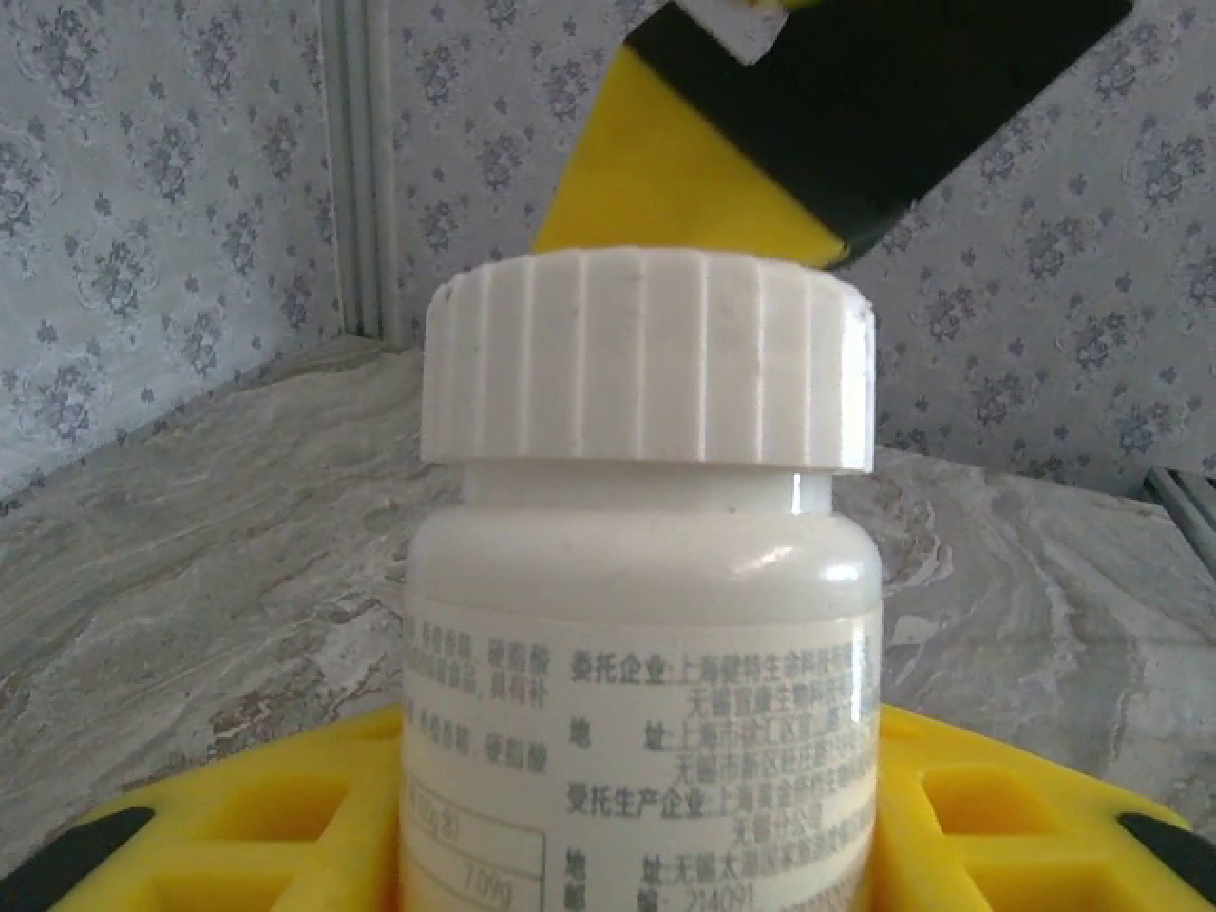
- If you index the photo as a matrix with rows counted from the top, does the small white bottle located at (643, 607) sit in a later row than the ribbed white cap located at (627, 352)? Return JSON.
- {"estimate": "yes"}
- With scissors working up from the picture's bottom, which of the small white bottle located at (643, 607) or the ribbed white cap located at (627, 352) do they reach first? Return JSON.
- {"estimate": "the small white bottle"}
